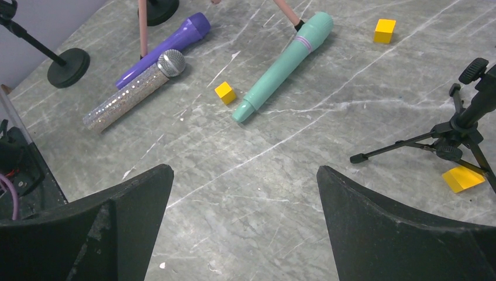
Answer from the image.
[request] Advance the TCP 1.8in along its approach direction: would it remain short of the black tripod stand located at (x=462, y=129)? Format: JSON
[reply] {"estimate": true}
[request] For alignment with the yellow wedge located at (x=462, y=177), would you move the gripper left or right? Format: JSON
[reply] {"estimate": "right"}
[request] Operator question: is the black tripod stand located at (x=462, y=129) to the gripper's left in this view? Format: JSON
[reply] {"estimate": false}
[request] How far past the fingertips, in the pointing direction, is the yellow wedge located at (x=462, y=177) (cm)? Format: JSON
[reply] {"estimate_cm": 7.2}
